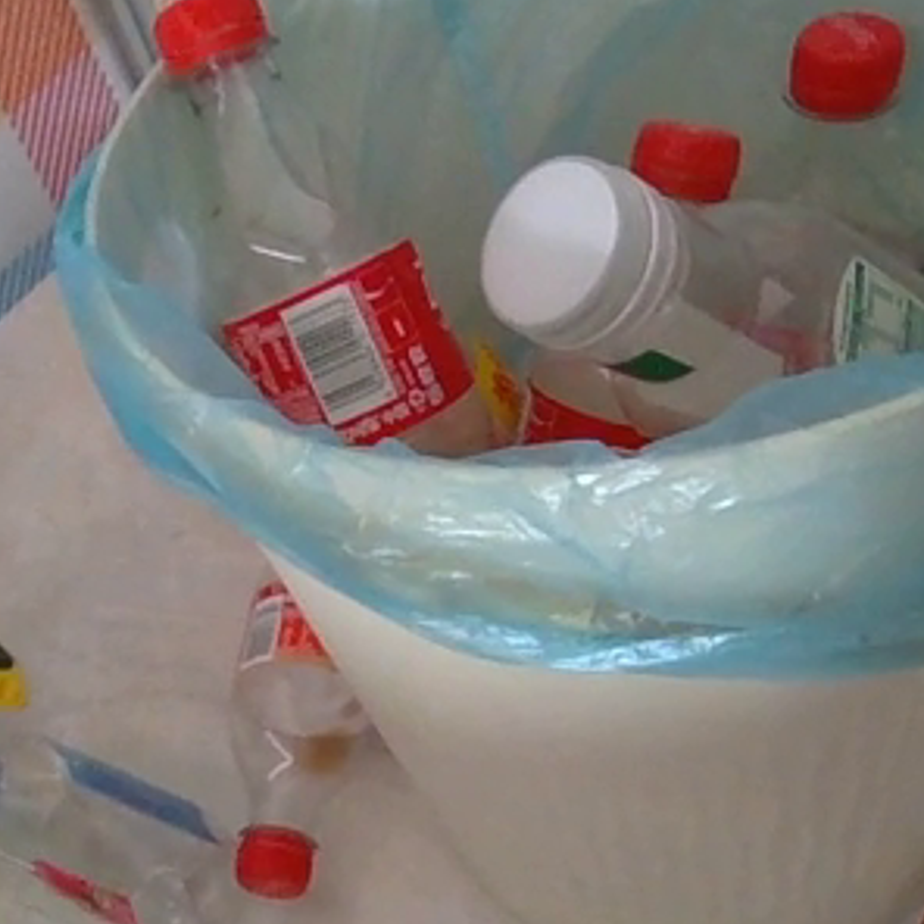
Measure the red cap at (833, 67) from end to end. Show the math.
Actual size ~ 3.0 cm
Endpoints: (791, 67), (903, 67)
Apparent size = 903 - 791 = 112 px
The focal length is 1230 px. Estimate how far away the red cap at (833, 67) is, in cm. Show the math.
Distance = focal length * actual size / apparent size = 1230 * 3.0 / 112 = 32.9 cm
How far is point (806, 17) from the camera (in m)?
0.369
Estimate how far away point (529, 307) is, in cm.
26.6
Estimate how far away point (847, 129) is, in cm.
36.3
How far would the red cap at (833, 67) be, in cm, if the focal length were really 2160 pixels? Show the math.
Distance = focal length * actual size / apparent size = 2160 * 3.0 / 112 = 57.9 cm
